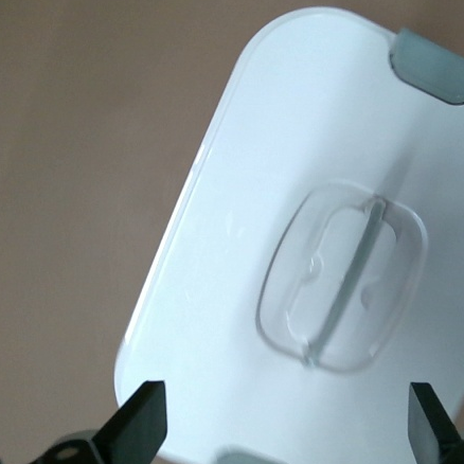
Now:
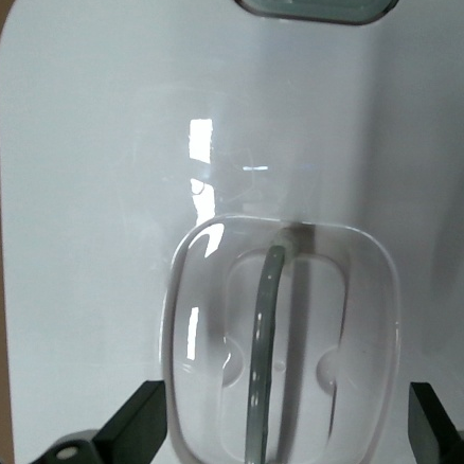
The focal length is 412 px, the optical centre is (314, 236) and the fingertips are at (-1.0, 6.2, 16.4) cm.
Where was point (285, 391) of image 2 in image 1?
[337, 297]
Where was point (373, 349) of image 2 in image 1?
[396, 290]
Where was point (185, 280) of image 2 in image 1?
[303, 209]
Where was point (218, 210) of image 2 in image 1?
[339, 176]
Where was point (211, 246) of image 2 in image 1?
[326, 195]
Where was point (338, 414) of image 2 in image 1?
[364, 324]
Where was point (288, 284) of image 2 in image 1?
[363, 231]
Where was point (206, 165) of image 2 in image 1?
[341, 150]
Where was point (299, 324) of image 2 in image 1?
[361, 259]
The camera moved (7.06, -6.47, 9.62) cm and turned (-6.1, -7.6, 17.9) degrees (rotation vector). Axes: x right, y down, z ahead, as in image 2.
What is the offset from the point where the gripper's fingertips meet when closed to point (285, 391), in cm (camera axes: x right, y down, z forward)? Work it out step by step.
Match in image 1: (337, 297)
Lens distortion: small
Corrected for the turn = (337, 297) rotated by (6.1, 7.6, -17.9) degrees = (402, 235)
Parallax in y = 235 − 391 = -156 px
Pixels from centre = 235 − 236 = -1 px
Depth = (focal length × move down − pixels from centre × move ahead) / parallax = (412 × (-6.47) − (-1) × 9.62) / (-156) = (-2665.64 − (-9.62)) / (-156) = -2656.02 / (-156) = 17.0 cm
Right of the camera = (x − centre x) × depth / focal length = (285 − 314) × 17.0 / 412 = -1.2 cm
Down from the camera = (y − centre y) × depth / focal length = (391 − 236) × 17.0 / 412 = 6.4 cm
From the fingertips = (right, down, depth) − fingertips = (-1.2, 6.4, 17.0) − (-1.0, 6.2, 16.4) = (-0.2, 0.2, 0.6) cm
Would the fingertips close on that exact spot? maybe
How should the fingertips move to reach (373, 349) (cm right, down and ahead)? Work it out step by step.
Match in image 1: (396, 290)
Lens distortion: small
Corrected for the turn = (396, 290) rotated by (6.1, 7.6, -17.9) degrees = (460, 210)
Parallax in y = 210 − 349 = -139 px
Pixels from centre = 210 − 236 = -26 px
Depth = (focal length × move down − pixels from centre × move ahead) / parallax = (412 × (-6.47) − (-26) × 9.62) / (-139) = (-2665.64 − (-250.12)) / (-139) = -2415.52 / (-139) = 17.4 cm
Right of the camera = (x − centre x) × depth / focal length = (373 − 314) × 17.4 / 412 = 2.5 cm
Down from the camera = (y − centre y) × depth / focal length = (349 − 236) × 17.4 / 412 = 4.8 cm
From the fingertips = (right, down, depth) − fingertips = (2.5, 4.8, 17.4) − (-1.0, 6.2, 16.4) = (3.5, -1.4, 1.0) cm
Would the fingertips close on that exact spot? maybe
